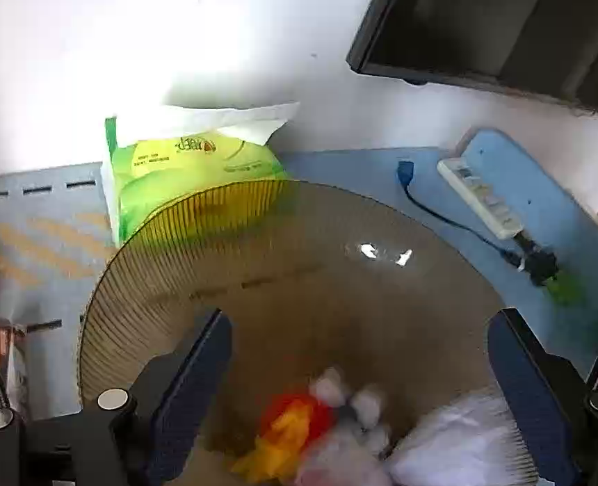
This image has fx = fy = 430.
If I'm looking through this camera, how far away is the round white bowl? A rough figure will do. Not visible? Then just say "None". None
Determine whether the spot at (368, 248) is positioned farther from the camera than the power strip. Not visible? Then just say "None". nope
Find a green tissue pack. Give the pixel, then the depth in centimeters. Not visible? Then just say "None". (195, 162), 30 cm
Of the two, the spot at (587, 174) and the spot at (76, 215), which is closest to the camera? the spot at (76, 215)
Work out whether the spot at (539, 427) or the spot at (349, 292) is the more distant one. the spot at (349, 292)
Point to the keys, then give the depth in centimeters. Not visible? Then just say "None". None
